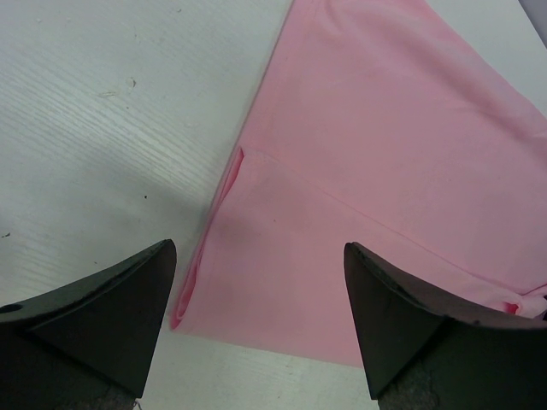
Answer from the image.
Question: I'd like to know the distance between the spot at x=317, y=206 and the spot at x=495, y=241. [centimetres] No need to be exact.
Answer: ~25 cm

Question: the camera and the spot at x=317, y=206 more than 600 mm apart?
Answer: No.

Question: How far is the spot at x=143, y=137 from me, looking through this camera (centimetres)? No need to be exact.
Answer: Close to 21 cm.

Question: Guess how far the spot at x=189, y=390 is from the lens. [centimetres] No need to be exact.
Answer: The spot at x=189, y=390 sits about 24 cm away.

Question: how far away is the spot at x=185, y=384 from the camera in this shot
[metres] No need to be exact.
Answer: 0.24 m from the camera.

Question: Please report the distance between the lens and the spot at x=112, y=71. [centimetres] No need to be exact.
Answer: I'd say 20 cm.

